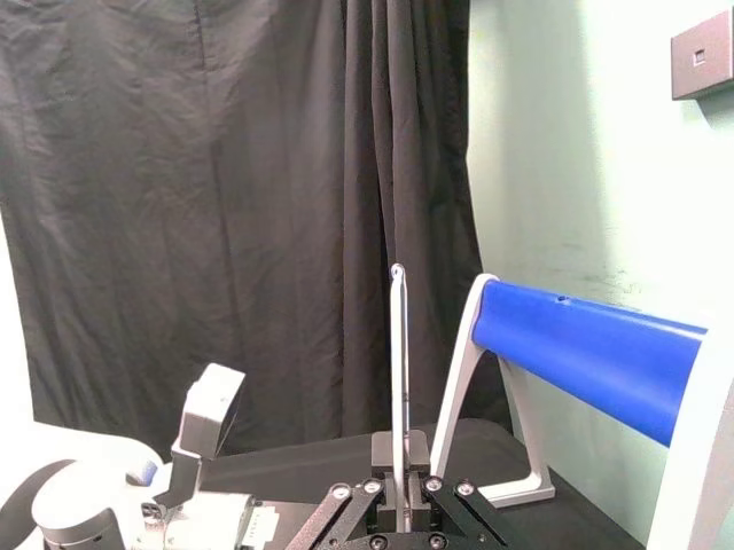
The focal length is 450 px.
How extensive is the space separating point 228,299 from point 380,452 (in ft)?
3.782

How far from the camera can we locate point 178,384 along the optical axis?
4.247ft

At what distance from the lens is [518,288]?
1.408ft

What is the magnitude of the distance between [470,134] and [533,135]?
0.328 metres

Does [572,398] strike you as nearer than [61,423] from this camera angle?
Yes

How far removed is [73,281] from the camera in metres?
1.311

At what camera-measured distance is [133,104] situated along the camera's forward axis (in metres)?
1.224

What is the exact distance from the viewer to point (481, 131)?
1261 millimetres

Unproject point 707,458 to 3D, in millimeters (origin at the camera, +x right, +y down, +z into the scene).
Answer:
(165, 87, 220)

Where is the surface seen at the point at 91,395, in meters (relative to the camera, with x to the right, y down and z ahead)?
(-0.840, 0.341, 1.341)

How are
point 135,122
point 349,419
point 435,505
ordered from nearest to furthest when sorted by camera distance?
point 435,505 < point 349,419 < point 135,122

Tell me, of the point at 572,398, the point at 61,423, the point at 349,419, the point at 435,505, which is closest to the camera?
the point at 435,505

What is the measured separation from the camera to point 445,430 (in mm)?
496

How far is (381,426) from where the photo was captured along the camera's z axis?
1085 millimetres

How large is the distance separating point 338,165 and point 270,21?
422mm

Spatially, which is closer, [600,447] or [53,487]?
[53,487]

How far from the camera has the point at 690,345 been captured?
244mm

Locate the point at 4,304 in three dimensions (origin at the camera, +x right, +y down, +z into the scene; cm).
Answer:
(-110.7, 6.6, 134.8)

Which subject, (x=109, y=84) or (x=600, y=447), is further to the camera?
(x=109, y=84)

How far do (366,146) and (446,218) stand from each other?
25.1cm

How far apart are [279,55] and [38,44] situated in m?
0.719

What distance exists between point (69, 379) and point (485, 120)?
4.695ft

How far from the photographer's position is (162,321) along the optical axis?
1281mm
